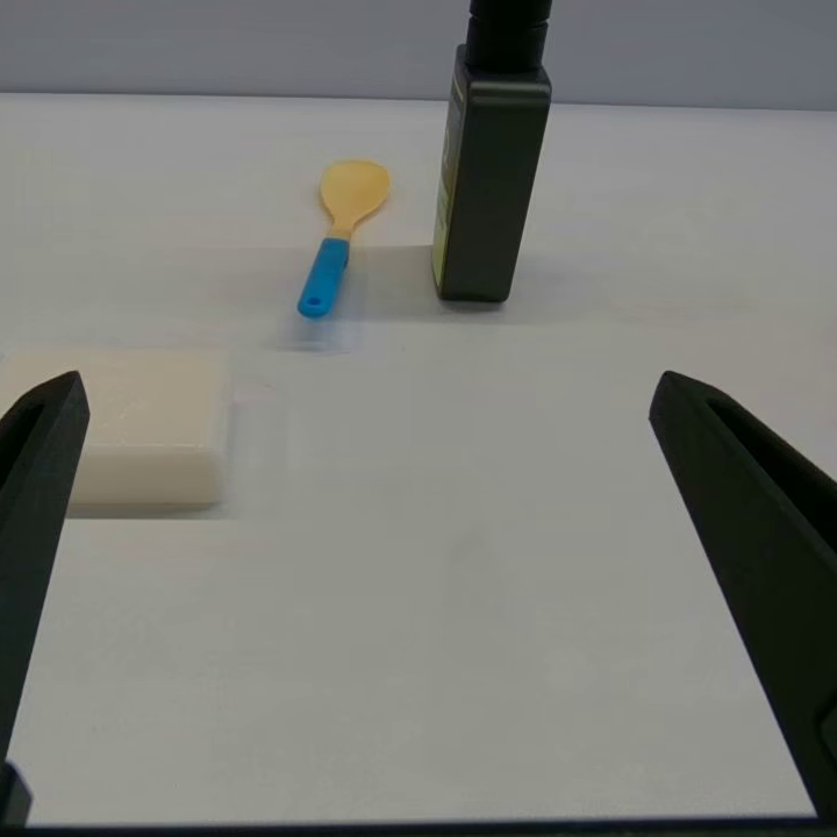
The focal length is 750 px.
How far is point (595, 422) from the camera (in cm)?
29.7
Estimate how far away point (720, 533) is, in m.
0.102
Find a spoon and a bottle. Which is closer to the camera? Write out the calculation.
Spoon: at (356, 178), depth ≈ 45.6 cm
Bottle: at (501, 83), depth ≈ 29.7 cm
Comparison: 29.7 < 45.6
Answer: bottle
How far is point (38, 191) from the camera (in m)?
0.447
